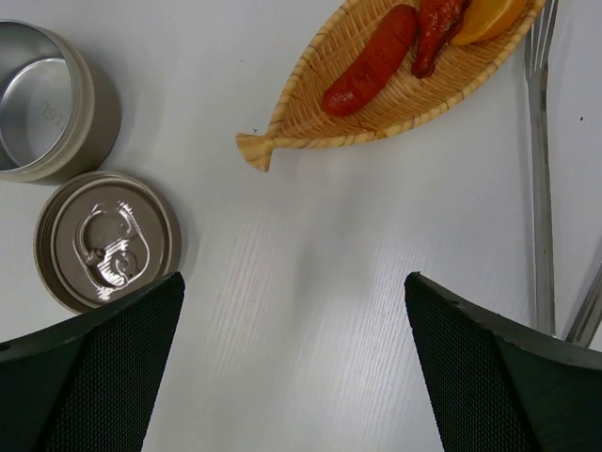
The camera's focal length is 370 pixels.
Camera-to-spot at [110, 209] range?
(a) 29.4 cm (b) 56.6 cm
(a)
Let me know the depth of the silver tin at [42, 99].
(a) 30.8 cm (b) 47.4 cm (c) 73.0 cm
(a)
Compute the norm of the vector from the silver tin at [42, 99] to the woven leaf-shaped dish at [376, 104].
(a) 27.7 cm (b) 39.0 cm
(a)
